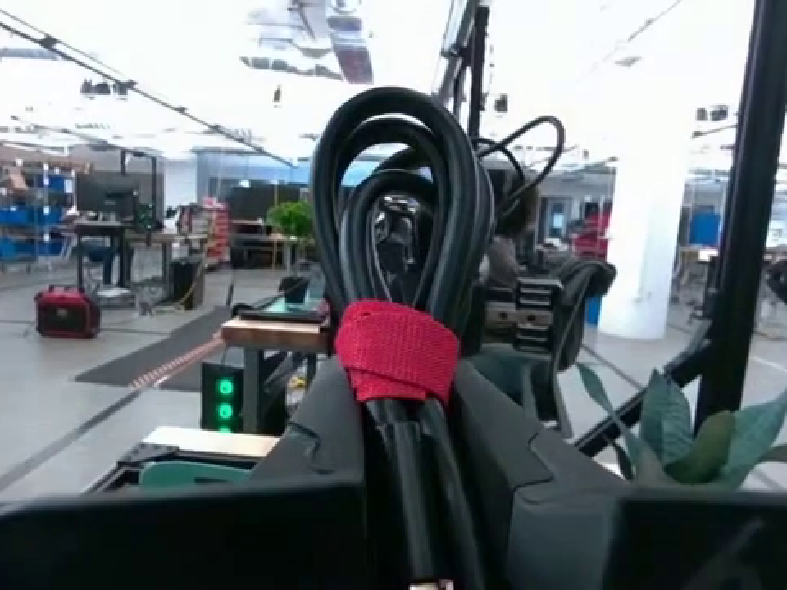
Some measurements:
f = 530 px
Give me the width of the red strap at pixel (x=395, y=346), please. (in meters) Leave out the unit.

0.023

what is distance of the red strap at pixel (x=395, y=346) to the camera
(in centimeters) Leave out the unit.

9.4

